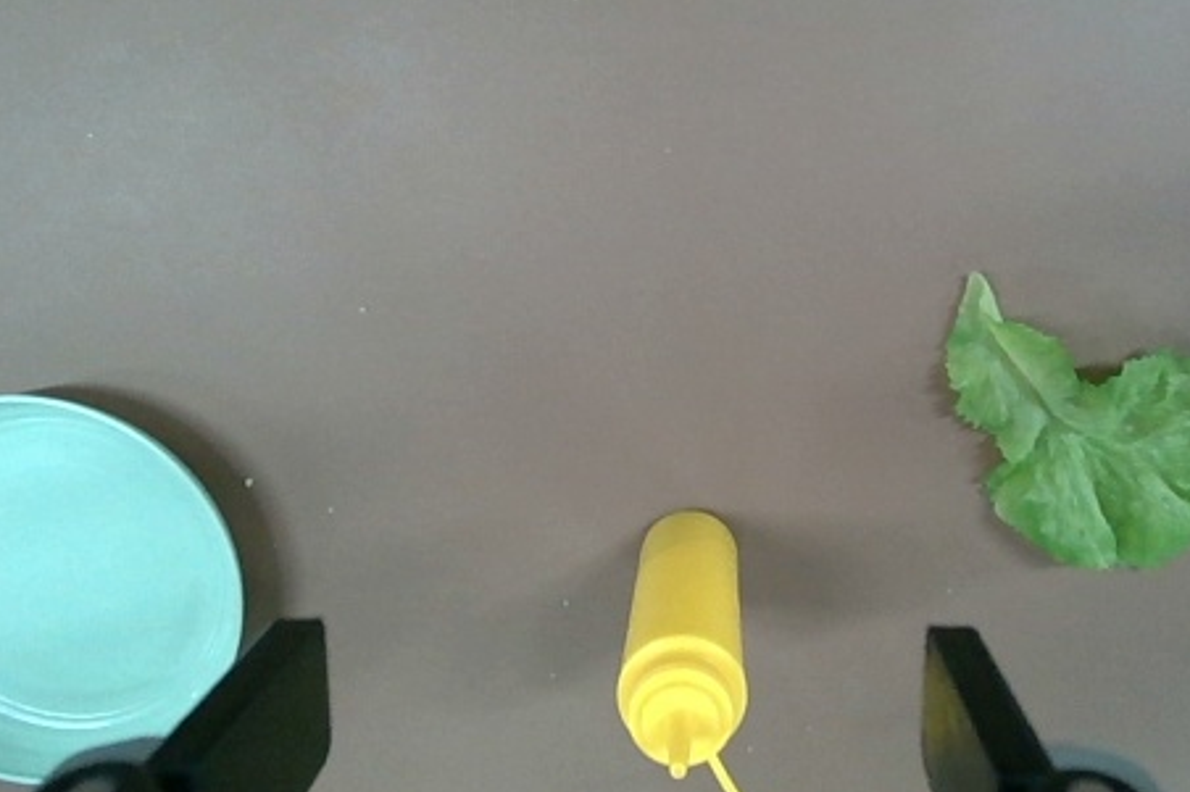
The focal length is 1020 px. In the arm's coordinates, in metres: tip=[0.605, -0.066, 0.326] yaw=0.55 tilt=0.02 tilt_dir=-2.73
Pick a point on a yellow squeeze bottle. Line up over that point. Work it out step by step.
Yellow squeeze bottle: at (680, 674)
Going straight down, the gripper lands at: (684, 324)
Error right in the image ≈ 0.000 m
Error up in the image ≈ -0.103 m
Image right, in the arm's axes = (cos(yaw), sin(yaw)) = (cos(0.55), sin(0.55)) = (0.853, 0.523)
Image up, in the arm's axes = (-sin(yaw), cos(yaw)) = (-0.523, 0.853)
Move = error right * image right + error up * image up = 0.000 * (0.853, 0.523) + (-0.103) * (-0.523, 0.853) = (0.054, -0.088) m
Goal = tip + move = (0.605, -0.066) + (0.054, -0.088) = (0.659, -0.154) m
Length of the move = sqrt(0.054^2 + (-0.088)^2) = 0.103 m
Lined up to begin with (within 0.02 m)? 0.103 >= 0.02, so no
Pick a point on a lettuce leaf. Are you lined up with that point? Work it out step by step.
Lettuce leaf: at (1107, 482)
Going straight down, the gripper lands at: (684, 324)
Error right in the image ≈ 0.203 m
Error up in the image ≈ -0.079 m
Image right, in the arm's axes = (cos(yaw), sin(yaw)) = (cos(0.55), sin(0.55)) = (0.853, 0.523)
Image up, in the arm's axes = (-sin(yaw), cos(yaw)) = (-0.523, 0.853)
Move = error right * image right + error up * image up = 0.203 * (0.853, 0.523) + (-0.079) * (-0.523, 0.853) = (0.214, 0.039) m
Goal = tip + move = (0.605, -0.066) + (0.214, 0.039) = (0.819, -0.027) m
Length of the move = sqrt(0.214^2 + 0.039^2) = 0.218 m
Lined up (within 0.02 m)? 0.218 >= 0.02, so no
